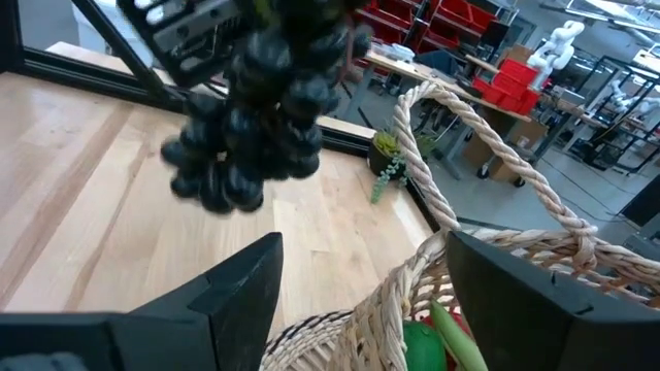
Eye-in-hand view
The lateral shift required before the jaws line up with the basket handle located at (579, 227) is 15.8 cm right.
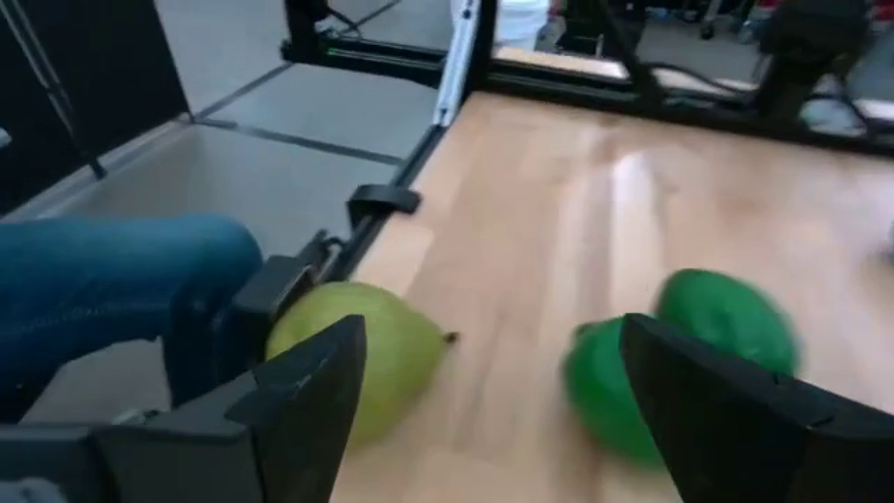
The lateral shift required before the jaws line up with the green pear located at (408, 343) is 3.1 cm left.
